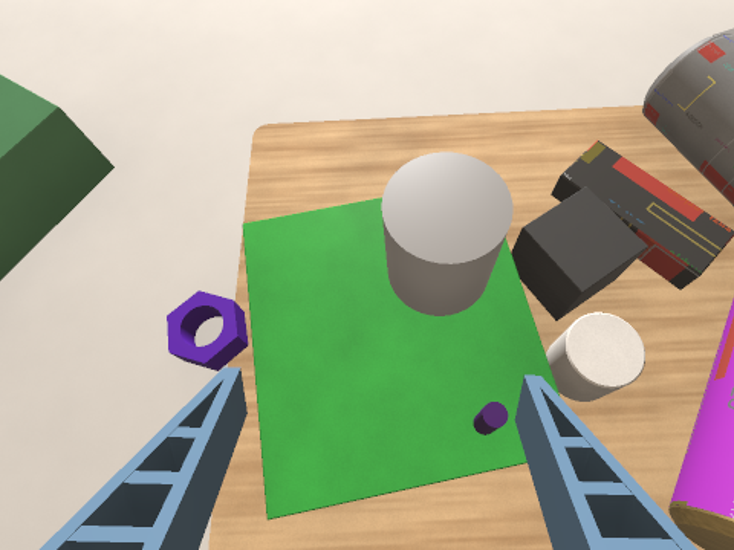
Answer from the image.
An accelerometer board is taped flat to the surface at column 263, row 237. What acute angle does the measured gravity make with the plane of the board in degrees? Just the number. 90
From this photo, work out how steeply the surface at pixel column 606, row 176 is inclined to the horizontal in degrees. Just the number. 0
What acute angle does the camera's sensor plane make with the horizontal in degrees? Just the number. 24
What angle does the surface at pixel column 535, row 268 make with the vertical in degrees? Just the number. 0
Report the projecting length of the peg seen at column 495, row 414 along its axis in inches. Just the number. 1
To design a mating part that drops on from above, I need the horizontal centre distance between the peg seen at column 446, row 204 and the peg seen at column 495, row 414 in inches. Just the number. 3
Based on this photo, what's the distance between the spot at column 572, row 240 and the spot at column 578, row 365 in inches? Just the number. 2
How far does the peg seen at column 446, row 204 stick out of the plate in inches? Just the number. 2
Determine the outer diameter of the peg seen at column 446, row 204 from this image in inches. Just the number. 2
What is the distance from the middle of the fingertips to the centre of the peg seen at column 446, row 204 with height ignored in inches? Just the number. 3
